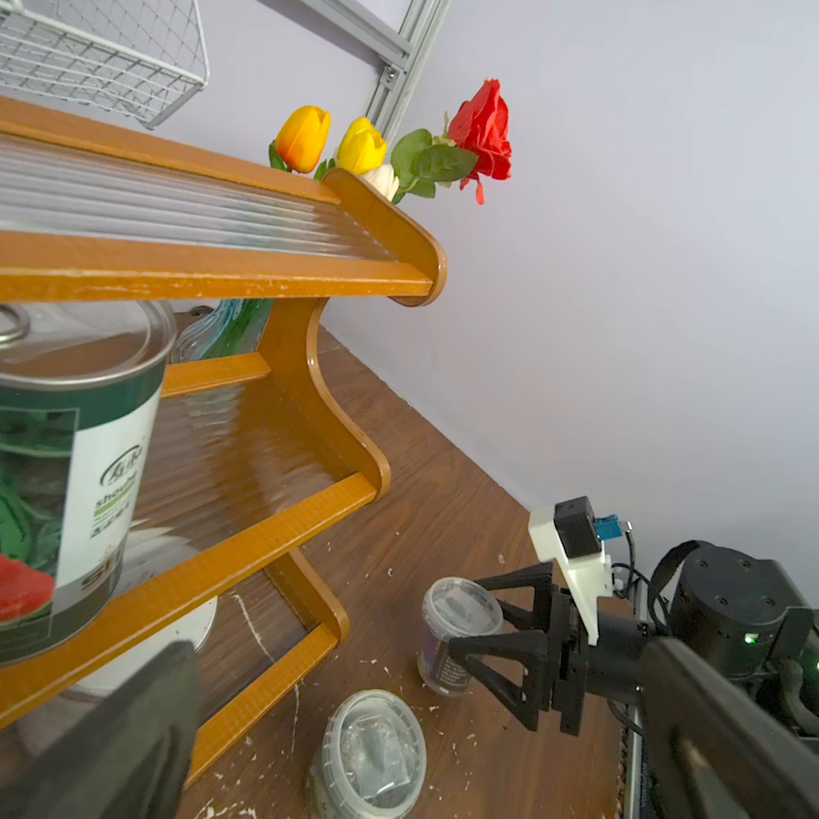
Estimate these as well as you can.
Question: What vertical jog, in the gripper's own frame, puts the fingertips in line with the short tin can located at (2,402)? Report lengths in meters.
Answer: Up 0.039 m

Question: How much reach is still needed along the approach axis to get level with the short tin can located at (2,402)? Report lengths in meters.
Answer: Approx. 0.035 m

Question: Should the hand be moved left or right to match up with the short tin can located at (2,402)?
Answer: Left

